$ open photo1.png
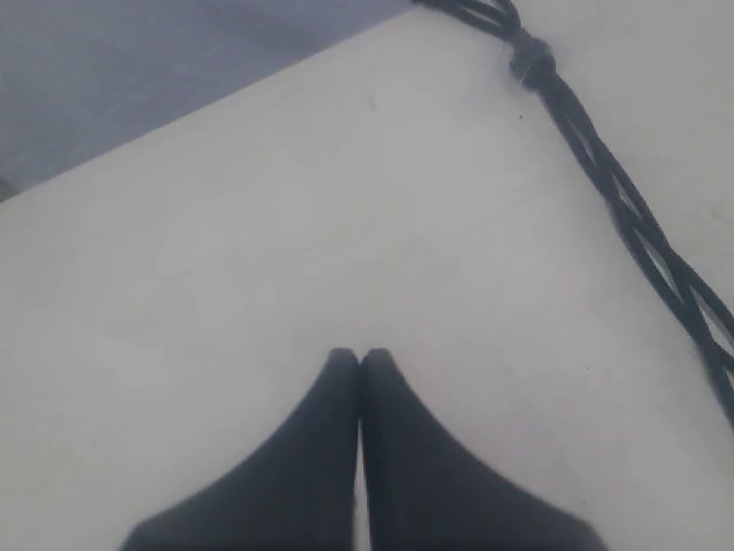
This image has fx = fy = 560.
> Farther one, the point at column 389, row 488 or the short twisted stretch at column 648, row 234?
Looks like the short twisted stretch at column 648, row 234.
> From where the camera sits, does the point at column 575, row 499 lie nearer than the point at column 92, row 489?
yes
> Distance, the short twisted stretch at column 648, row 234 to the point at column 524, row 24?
Looks like 8.5 inches.
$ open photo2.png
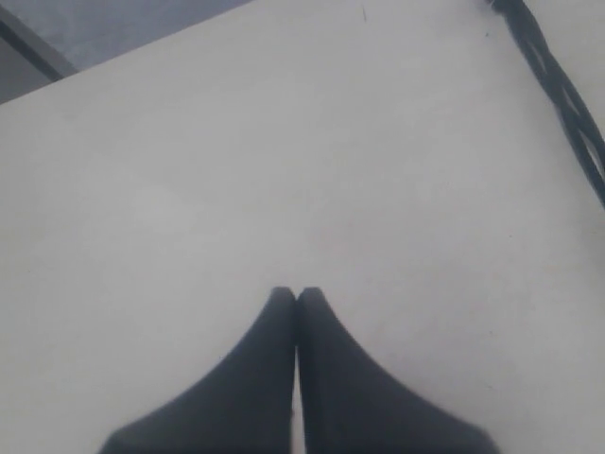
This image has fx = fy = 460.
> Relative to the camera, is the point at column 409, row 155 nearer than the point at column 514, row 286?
no
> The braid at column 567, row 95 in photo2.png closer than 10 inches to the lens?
no
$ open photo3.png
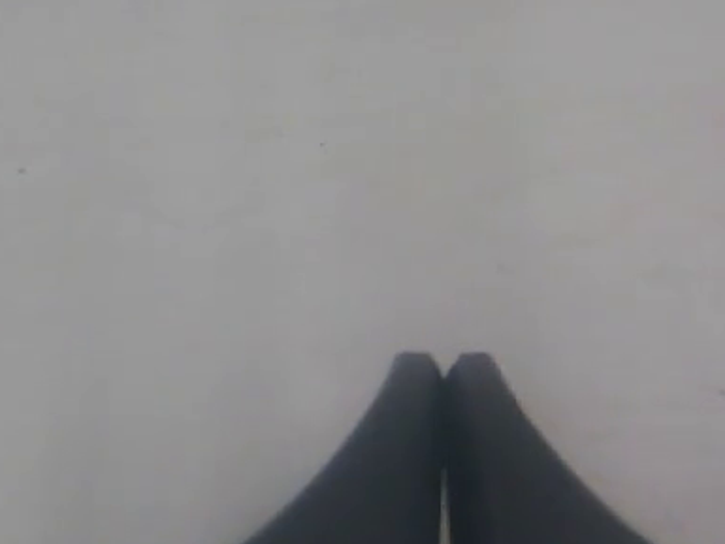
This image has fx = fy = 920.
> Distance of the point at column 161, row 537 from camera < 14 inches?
yes
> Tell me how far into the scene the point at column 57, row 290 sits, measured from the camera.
Roughly 9.7 inches from the viewpoint.
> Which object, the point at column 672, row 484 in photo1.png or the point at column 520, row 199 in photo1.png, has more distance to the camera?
The point at column 520, row 199 in photo1.png is deeper.
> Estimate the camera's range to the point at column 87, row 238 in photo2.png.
Around 17.0 inches.
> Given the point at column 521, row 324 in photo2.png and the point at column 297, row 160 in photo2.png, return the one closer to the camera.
Closer: the point at column 521, row 324 in photo2.png
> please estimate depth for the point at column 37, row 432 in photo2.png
Estimated at 14.3 inches.
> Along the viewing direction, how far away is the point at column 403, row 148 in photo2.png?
Maybe 15.3 inches.
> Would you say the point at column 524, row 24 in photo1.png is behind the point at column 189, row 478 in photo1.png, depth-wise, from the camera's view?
yes
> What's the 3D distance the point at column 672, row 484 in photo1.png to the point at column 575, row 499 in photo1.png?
Estimated: 1.9 inches.
